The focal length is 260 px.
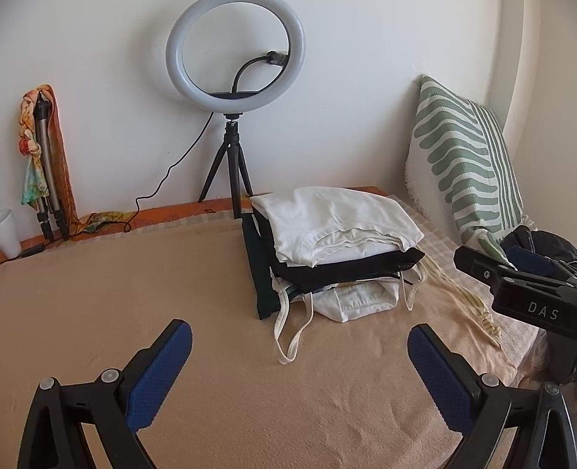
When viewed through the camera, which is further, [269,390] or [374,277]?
[374,277]

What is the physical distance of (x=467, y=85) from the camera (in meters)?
0.721

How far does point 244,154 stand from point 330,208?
0.275 metres

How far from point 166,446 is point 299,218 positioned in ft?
1.133

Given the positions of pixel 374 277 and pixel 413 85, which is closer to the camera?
pixel 374 277

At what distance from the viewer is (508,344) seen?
12.22 inches

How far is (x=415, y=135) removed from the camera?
2.231ft

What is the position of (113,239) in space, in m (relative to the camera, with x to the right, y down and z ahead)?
(-0.345, 0.007, 0.430)

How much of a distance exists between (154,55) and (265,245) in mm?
430

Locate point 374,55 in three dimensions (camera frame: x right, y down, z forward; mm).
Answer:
(225, -482, 551)

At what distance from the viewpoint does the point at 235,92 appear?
0.431 meters

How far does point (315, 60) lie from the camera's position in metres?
0.511

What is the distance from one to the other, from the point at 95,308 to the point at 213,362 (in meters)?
0.202

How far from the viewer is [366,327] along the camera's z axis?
0.337 metres

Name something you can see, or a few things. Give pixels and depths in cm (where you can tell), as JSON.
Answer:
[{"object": "scarf", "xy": [60, 163]}, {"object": "tripod", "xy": [232, 137], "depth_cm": 49.4}, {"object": "white mug", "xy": [3, 227]}, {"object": "green-striped cushion", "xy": [463, 150], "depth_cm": 60.1}, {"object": "peach blanket", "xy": [124, 291], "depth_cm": 33.1}]

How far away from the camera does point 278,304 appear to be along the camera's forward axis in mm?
314

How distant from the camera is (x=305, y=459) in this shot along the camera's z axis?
0.185 metres

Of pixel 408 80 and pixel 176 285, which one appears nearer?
pixel 176 285
